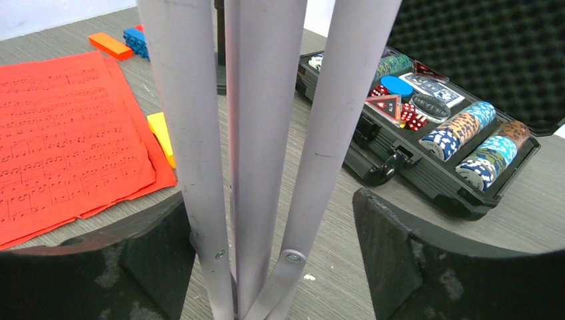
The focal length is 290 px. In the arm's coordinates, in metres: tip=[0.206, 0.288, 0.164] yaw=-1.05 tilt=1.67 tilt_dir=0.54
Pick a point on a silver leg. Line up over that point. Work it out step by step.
Silver leg: at (177, 20)
Going straight down, the gripper lands at: (257, 299)
Offset right in the image ≈ -0.031 m
Offset up in the image ≈ -0.034 m (measured in the arm's xy plane; from this camera angle, the point appears above the landing spot)
Image right, in the arm's axes = (cos(yaw), sin(yaw)) = (cos(-1.05), sin(-1.05)) = (0.498, -0.867)
Image up, in the arm's axes = (-sin(yaw), cos(yaw)) = (0.867, 0.498)
Move = offset right * image right + offset up * image up = -0.031 * (0.498, -0.867) + (-0.034) * (0.867, 0.498) = (-0.045, 0.010) m
New position = tip + move = (0.206, 0.288) + (-0.045, 0.010) = (0.161, 0.298) m
Length of the move = sqrt((-0.045)^2 + 0.010^2) = 0.046 m
Lined up to begin with (within 0.02 m)? 0.046 >= 0.02, so no
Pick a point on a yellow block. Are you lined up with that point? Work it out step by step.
Yellow block: at (156, 119)
Going straight down, the gripper lands at: (257, 299)
Offset right in the image ≈ -0.141 m
Offset up in the image ≈ 0.192 m
Image right, in the arm's axes = (cos(yaw), sin(yaw)) = (cos(-1.05), sin(-1.05)) = (0.498, -0.867)
Image up, in the arm's axes = (-sin(yaw), cos(yaw)) = (0.867, 0.498)
Move = offset right * image right + offset up * image up = -0.141 * (0.498, -0.867) + 0.192 * (0.867, 0.498) = (0.096, 0.218) m
New position = tip + move = (0.206, 0.288) + (0.096, 0.218) = (0.302, 0.506) m
Length of the move = sqrt(0.096^2 + 0.218^2) = 0.238 m
Lined up (within 0.02 m)? 0.238 >= 0.02, so no
